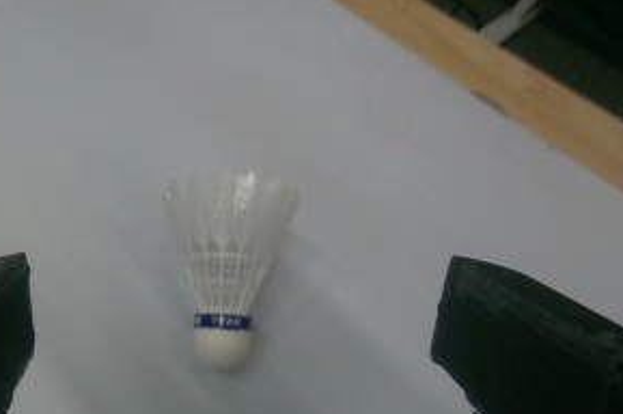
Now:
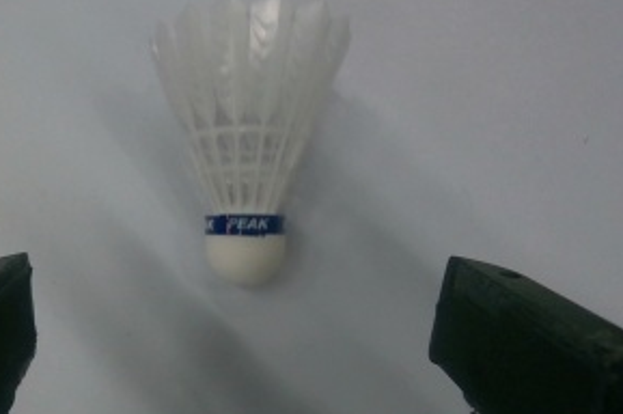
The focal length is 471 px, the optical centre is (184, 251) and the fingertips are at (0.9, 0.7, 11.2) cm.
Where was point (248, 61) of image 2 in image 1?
[232, 211]
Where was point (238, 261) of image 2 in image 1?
[218, 348]
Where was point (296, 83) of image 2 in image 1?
[263, 227]
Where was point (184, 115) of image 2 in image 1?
[185, 242]
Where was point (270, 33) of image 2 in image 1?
[247, 195]
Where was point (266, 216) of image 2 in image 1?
[239, 317]
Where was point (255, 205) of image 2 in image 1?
[232, 308]
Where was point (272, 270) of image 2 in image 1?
[242, 358]
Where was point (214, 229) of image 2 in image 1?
[201, 324]
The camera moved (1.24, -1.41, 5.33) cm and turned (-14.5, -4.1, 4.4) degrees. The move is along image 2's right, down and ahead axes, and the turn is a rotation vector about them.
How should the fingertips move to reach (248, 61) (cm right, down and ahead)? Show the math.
Same point in image 1: (232, 211)
Lens distortion: small, but the shift is too small to rely on once the turn is undone
Depth by eye ≈ 12.7 cm
Right of the camera = (x - centre x) · depth / focal length = (248 - 184) · 12.7 / 471 = 1.7 cm
Down from the camera = (y - centre y) · depth / focal length = (61 - 251) · 12.7 / 471 = -5.1 cm
Offset = (right, down, depth) - fingertips = (1.7, -5.1, 12.7) - (0.9, 0.7, 11.2) = (0.8, -5.8, 1.5) cm
Between the fingers? no
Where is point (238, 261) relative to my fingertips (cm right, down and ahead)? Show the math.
Same point in image 1: (218, 348)
Lens distortion: small
Without the rotation = (218, 348) rotated by (14.5, 4.1, -4.4) degrees = (254, 224)
Parallax in y = 224 - 261 = -37 px
Pixels from centre = 224 - 251 = -27 px
Depth = (focal length · move down - pixels from centre · move ahead) / parallax = (471 · (-1.41) - (-27) · 5.33) / (-37) = (-664.11 - (-143.91)) / (-37) = -520.2 / (-37) = 14.1 cm
Right of the camera = (x - centre x) · depth / focal length = (238 - 184) · 14.1 / 471 = 1.6 cm
Down from the camera = (y - centre y) · depth / focal length = (261 - 251) · 14.1 / 471 = 0.3 cm
Offset = (right, down, depth) - fingertips = (1.6, 0.3, 14.1) - (0.9, 0.7, 11.2) = (0.7, -0.4, 2.9) cm
Between the fingers? no
